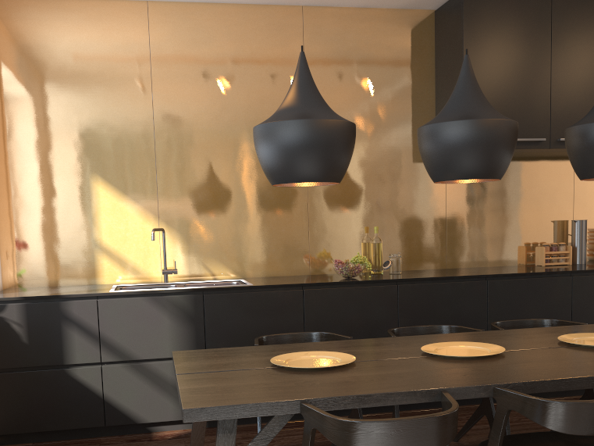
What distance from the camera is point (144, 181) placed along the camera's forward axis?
4830mm

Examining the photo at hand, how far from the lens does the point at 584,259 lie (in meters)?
5.34

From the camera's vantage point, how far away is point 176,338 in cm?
417

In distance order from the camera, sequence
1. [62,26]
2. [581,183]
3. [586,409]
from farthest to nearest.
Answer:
[581,183] > [62,26] > [586,409]

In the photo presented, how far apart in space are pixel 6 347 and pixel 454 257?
3.24m

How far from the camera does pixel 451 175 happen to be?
285 centimetres

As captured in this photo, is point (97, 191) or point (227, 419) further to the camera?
point (97, 191)

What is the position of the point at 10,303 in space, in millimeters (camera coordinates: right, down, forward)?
(-1675, 468, 3993)

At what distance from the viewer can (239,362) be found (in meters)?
2.87

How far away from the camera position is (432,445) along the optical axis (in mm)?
2027

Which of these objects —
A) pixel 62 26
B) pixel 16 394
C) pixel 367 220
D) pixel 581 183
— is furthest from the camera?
pixel 581 183

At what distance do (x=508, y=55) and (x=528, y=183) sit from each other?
1.05 metres

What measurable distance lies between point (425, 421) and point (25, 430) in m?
2.88

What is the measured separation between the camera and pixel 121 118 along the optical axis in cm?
481

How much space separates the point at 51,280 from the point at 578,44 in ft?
13.1

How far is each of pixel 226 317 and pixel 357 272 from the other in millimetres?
937

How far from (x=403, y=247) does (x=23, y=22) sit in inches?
120

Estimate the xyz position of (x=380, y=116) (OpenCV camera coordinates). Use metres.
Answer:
(0.61, -0.77, 5.19)

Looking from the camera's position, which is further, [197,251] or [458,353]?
[197,251]

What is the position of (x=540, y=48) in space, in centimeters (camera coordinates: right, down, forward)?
(167, -119, 494)

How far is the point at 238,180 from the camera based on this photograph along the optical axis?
196 inches

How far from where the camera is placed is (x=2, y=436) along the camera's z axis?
3.98 metres

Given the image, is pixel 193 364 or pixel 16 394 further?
pixel 16 394
